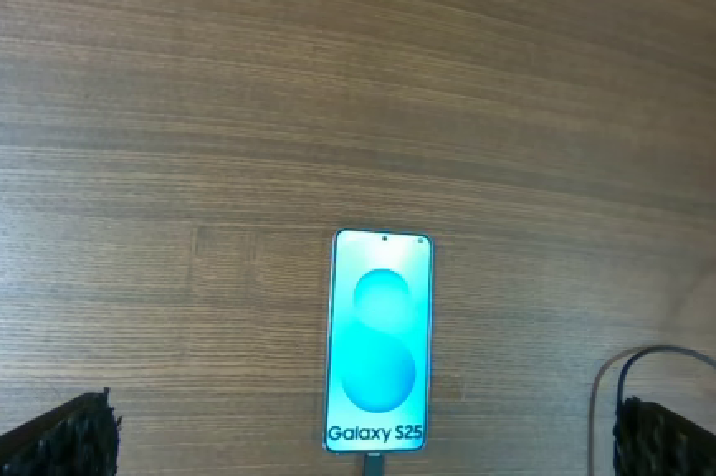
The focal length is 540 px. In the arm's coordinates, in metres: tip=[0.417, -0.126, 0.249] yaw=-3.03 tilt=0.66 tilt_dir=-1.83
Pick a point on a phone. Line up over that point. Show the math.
Phone: at (377, 392)
Where the gripper would land: (263, 346)
Offset right in the image ~ 0.075 m
Offset up in the image ~ -0.030 m
Image right, in the arm's axes = (cos(yaw), sin(yaw)) = (cos(-3.03), sin(-3.03)) = (-0.994, -0.111)
Image up, in the arm's axes = (-sin(yaw), cos(yaw)) = (0.111, -0.994)
Move = offset right * image right + offset up * image up = 0.075 * (-0.994, -0.111) + (-0.030) * (0.111, -0.994) = (-0.078, 0.021) m
New position = tip + move = (0.417, -0.126) + (-0.078, 0.021) = (0.339, -0.105) m
Distance to move = sqrt((-0.078)**2 + 0.021**2) = 0.081 m
Lined up before the move (within 0.02 m)? 0.081 >= 0.02, so no
